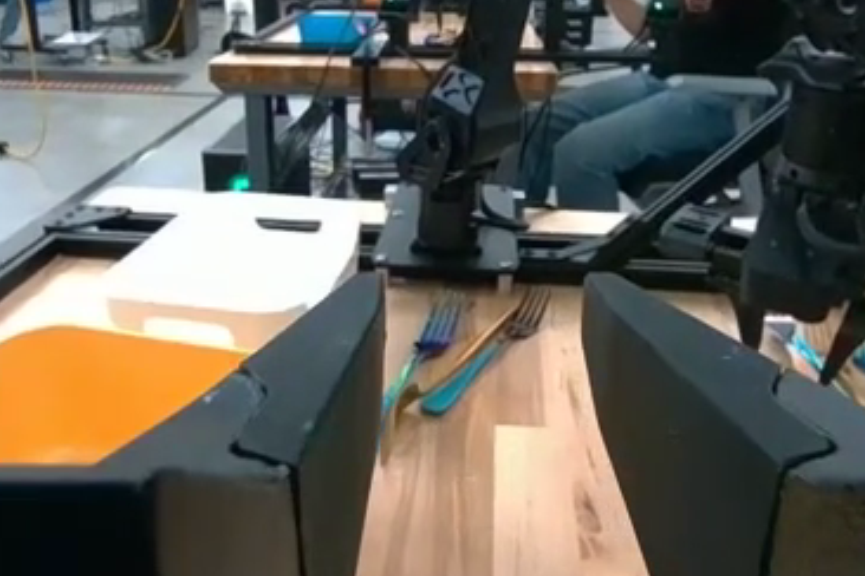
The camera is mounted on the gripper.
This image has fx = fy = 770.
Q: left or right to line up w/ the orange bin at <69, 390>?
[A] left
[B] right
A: A
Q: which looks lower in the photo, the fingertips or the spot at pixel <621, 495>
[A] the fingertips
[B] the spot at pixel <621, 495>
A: B
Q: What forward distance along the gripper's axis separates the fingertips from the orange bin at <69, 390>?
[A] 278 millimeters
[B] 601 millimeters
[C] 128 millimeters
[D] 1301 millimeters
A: A
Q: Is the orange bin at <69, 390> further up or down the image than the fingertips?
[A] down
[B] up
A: A
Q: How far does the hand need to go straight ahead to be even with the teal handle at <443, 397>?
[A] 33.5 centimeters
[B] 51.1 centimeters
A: A
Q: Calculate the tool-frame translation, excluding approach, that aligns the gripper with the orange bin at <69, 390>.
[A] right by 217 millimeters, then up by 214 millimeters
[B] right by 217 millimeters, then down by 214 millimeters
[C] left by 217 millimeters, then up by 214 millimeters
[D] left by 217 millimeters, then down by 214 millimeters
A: D
